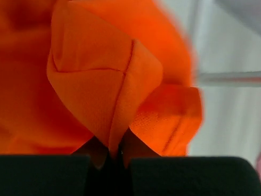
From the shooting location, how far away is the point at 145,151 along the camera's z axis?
3.27 inches

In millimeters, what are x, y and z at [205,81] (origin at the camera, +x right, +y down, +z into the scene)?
(134, -29, 378)

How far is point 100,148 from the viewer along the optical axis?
0.086m

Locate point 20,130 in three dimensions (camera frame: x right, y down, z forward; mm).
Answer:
(-92, 27, 170)

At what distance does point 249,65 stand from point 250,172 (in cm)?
58.2

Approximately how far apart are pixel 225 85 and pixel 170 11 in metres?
0.171

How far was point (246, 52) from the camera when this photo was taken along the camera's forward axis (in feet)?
1.736

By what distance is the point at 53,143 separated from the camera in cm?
16.8

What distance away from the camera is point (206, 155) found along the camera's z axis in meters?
0.463

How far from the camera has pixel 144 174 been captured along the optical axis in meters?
0.033

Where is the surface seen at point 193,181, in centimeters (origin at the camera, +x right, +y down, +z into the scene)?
(0.9, 1.3, 3.2)

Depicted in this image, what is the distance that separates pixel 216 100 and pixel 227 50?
0.120 m

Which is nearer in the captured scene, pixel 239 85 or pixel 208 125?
pixel 239 85

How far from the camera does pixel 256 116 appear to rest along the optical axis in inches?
21.96

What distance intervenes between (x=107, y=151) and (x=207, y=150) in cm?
43.0

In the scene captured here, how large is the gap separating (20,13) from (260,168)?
633mm

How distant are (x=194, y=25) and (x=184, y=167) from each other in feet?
1.411

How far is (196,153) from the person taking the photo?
1.463ft

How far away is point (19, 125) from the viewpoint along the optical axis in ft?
0.558

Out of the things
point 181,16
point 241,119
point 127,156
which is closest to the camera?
point 127,156

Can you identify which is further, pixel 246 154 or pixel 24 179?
pixel 246 154

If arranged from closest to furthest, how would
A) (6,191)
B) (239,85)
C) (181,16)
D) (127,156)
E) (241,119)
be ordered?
(6,191), (127,156), (239,85), (181,16), (241,119)

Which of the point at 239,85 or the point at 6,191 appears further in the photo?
the point at 239,85
